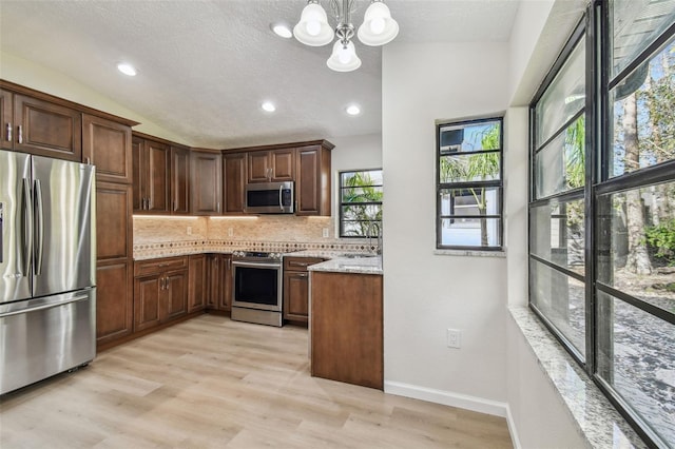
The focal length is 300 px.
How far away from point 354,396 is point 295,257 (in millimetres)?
1865

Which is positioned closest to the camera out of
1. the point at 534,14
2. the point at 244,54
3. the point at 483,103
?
the point at 534,14

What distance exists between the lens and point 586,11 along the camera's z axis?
1058mm

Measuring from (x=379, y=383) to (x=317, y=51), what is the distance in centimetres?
274

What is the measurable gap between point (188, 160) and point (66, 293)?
224 cm

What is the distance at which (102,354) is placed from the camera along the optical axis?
2.99 m

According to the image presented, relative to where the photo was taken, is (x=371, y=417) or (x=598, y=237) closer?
(x=598, y=237)

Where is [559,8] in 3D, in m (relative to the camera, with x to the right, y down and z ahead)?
(0.80, -0.78, 1.09)

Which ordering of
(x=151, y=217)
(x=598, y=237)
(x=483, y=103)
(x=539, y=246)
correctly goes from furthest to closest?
(x=151, y=217) → (x=483, y=103) → (x=539, y=246) → (x=598, y=237)

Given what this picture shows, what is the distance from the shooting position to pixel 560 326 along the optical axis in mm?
1367

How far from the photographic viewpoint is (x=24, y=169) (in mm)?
2285

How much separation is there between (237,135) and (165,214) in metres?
1.44

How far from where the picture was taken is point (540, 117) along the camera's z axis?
1755mm

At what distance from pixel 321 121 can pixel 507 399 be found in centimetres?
325

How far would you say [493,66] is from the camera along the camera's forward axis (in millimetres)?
2047

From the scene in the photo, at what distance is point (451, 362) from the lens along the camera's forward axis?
2152 mm

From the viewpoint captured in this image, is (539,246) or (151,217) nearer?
(539,246)

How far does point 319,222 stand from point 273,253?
762 mm

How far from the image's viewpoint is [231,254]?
165 inches

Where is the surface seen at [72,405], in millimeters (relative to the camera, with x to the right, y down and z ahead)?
(-1890, 1289, 2152)

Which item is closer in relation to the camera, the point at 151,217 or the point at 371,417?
the point at 371,417

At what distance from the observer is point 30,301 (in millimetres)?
2328

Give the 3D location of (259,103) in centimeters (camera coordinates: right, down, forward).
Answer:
(-88, -137, 343)
